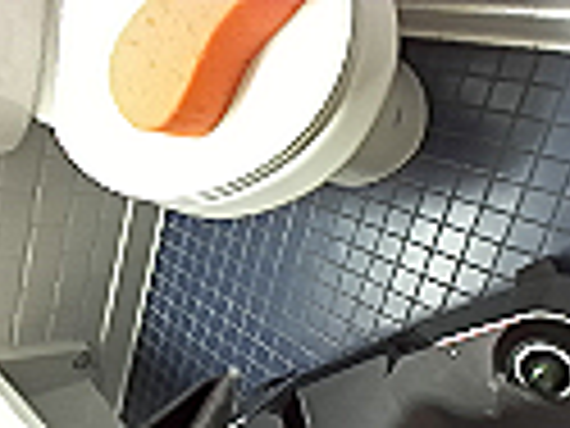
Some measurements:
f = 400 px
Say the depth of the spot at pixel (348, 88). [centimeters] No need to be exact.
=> 36 centimetres
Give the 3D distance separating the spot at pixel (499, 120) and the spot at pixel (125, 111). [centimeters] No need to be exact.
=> 58 centimetres
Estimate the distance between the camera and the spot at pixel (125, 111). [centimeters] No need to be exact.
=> 39 centimetres
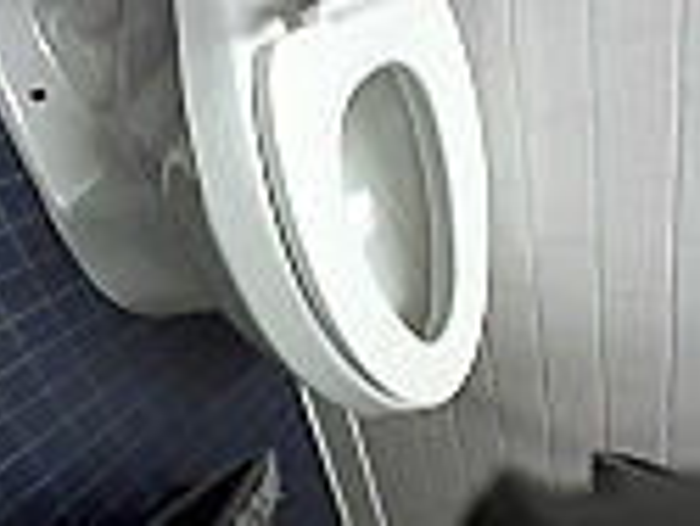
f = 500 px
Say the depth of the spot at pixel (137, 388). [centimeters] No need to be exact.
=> 74 centimetres
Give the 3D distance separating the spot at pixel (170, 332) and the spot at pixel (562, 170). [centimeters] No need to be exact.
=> 61 centimetres
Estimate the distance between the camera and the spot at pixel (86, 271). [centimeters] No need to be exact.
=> 67 centimetres
